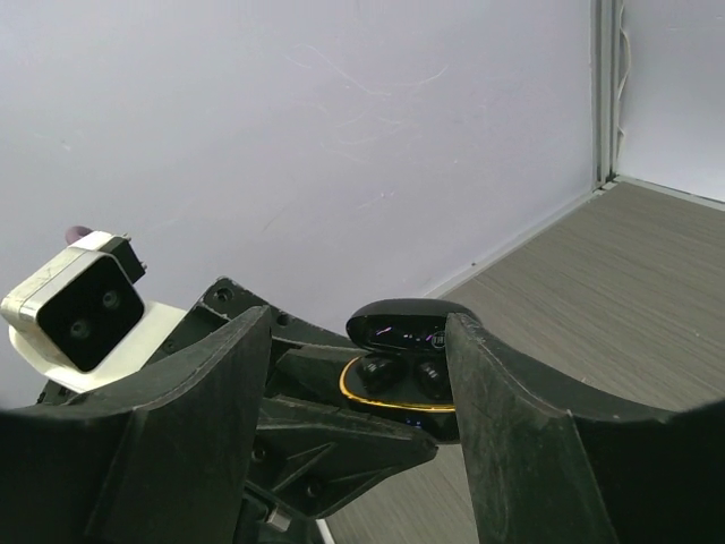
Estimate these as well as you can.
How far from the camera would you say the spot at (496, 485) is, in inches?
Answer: 3.6 in
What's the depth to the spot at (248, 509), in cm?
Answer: 20.1 cm
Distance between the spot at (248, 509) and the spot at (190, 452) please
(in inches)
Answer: 5.5 in
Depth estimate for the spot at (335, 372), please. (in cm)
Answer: 18.6 cm
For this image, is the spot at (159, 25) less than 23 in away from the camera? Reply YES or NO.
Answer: YES
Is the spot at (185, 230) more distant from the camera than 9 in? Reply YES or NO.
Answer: YES
